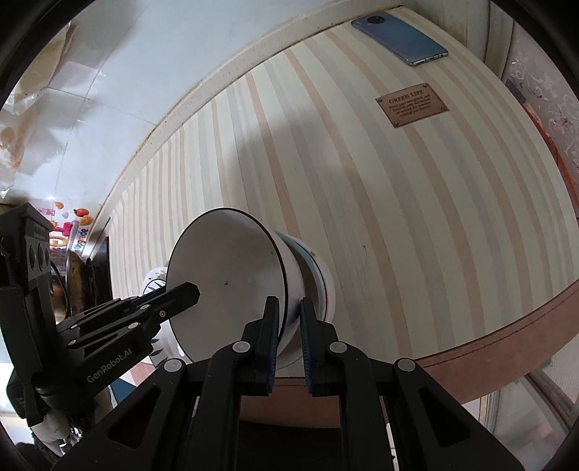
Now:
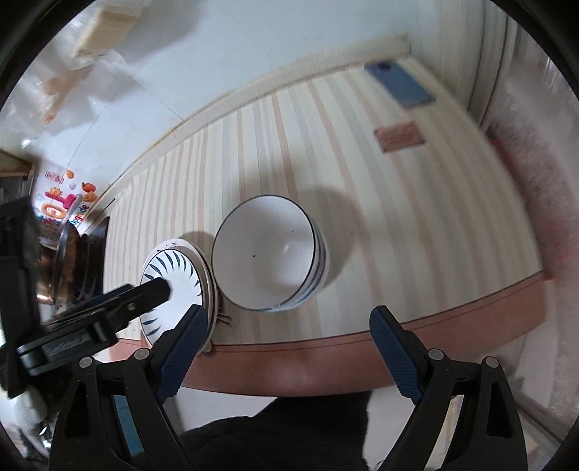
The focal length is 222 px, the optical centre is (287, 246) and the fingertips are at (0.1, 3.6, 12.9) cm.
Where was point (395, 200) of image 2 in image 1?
[416, 192]
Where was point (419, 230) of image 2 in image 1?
[452, 233]
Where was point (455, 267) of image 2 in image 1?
[497, 279]
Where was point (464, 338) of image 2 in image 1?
[499, 367]
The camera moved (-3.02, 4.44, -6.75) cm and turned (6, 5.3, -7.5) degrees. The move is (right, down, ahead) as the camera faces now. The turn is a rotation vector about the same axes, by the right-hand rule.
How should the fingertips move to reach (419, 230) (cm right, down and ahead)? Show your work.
In image 1: (452, 233)
Lens distortion: too large to triangulate
Depth ~ 24.1 cm
Right of the camera ~ 16.4 cm
Down from the camera ~ -2.0 cm
Offset = (right, down, depth) - fingertips = (16.4, -2.0, 24.1) - (0.1, 3.6, 12.9) = (16.3, -5.6, 11.2) cm
Would the fingertips close on that exact spot? no
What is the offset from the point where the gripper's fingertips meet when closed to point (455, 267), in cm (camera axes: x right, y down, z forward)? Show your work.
In image 1: (497, 279)
Lens distortion: too large to triangulate
Depth ~ 21.3 cm
Right of the camera ~ 20.4 cm
Down from the camera ~ 2.5 cm
Offset = (right, down, depth) - fingertips = (20.4, 2.5, 21.3) - (0.1, 3.6, 12.9) = (20.3, -1.1, 8.4) cm
Would the fingertips close on that exact spot? no
